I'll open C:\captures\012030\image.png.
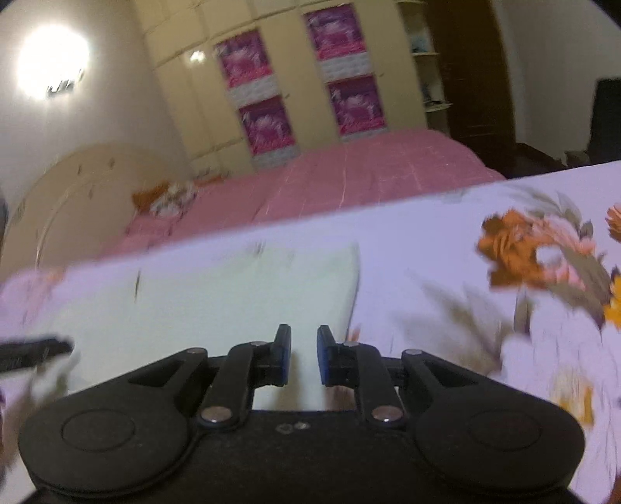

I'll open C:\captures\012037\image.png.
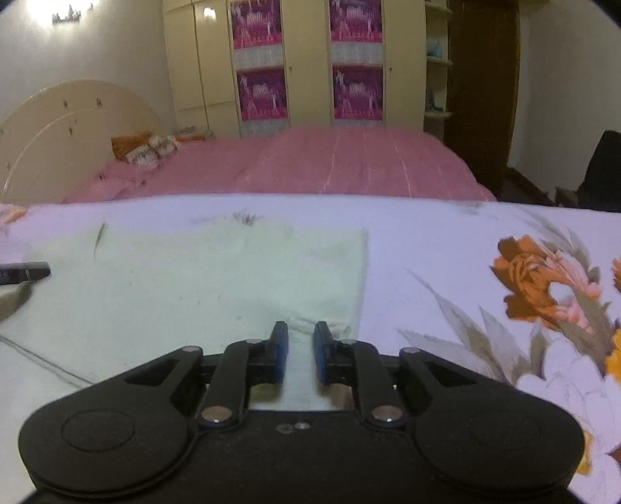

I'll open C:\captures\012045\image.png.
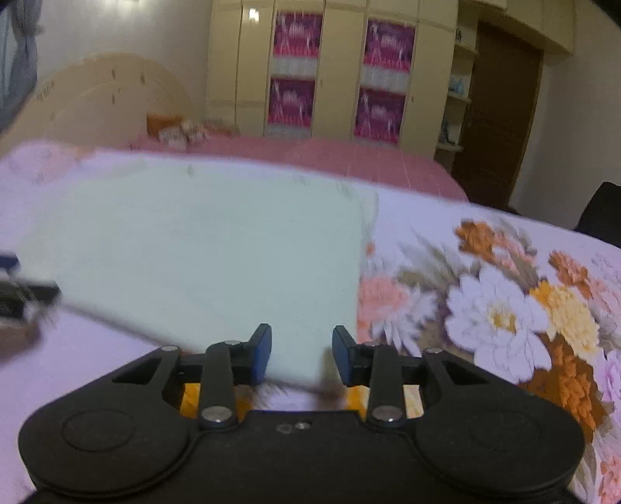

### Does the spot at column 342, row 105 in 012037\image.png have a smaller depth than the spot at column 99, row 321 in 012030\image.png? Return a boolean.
false

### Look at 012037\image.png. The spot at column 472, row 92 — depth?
221.7 cm

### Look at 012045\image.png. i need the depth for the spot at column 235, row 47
203.6 cm

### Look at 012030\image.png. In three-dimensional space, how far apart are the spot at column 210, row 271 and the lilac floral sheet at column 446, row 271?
24.6 cm

